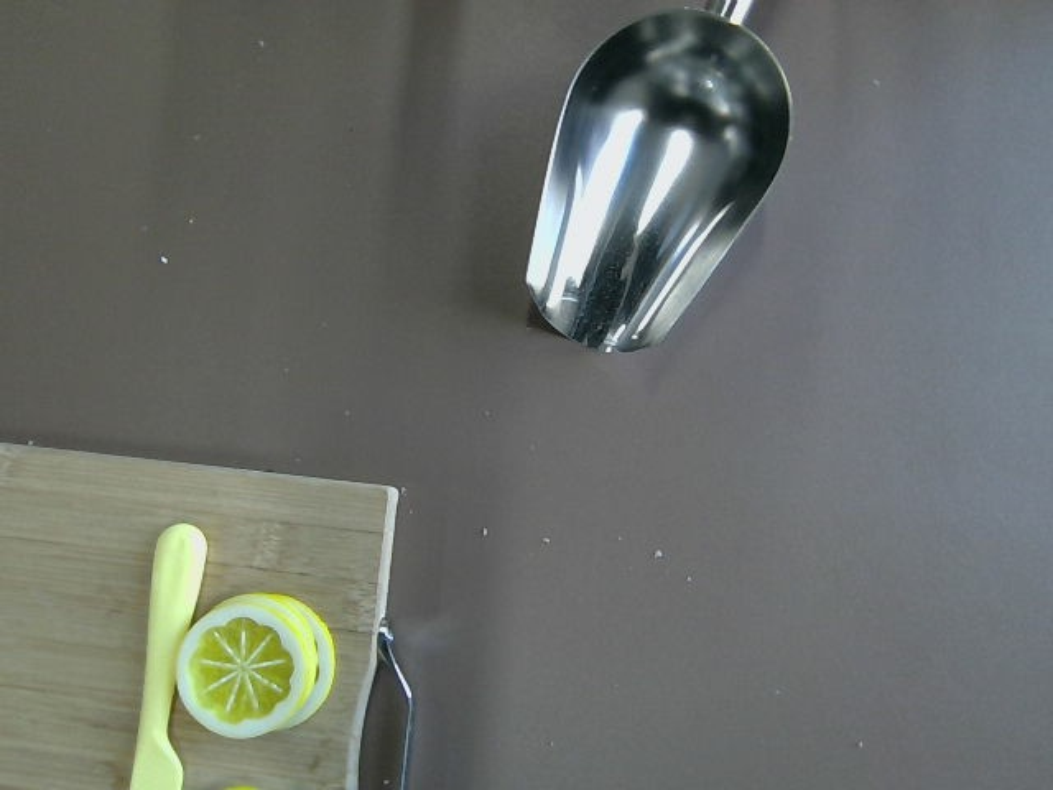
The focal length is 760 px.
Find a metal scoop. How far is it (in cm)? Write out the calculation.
Pixel: (675, 122)
Endpoints: (560, 121), (749, 215)
Size in pixels = √((749 - 560)² + (215 - 121)²) = 211 px
Actual size ≈ 9.0 cm
Depth = focal length · actual size / size in pixels = 760 · 9.0 / 211 = 32.4 cm
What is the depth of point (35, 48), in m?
0.384
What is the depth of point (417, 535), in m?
0.354
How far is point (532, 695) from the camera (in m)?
0.345
